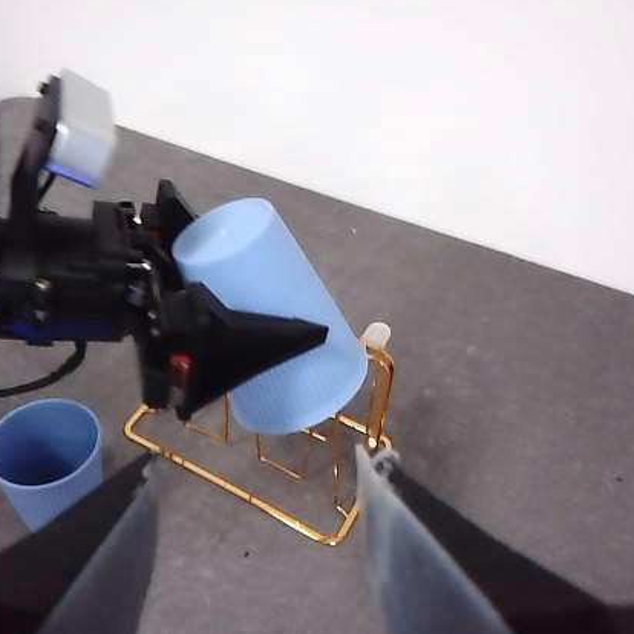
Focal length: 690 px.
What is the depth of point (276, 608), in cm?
53.5
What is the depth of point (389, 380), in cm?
49.8
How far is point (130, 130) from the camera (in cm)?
106.0
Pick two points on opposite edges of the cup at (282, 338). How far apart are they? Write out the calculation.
True size ≈ 12.7 cm
Edges: (231, 203), (315, 423)
Size in the image = √((315 - 231)² + (423 - 203)²) = 235 px
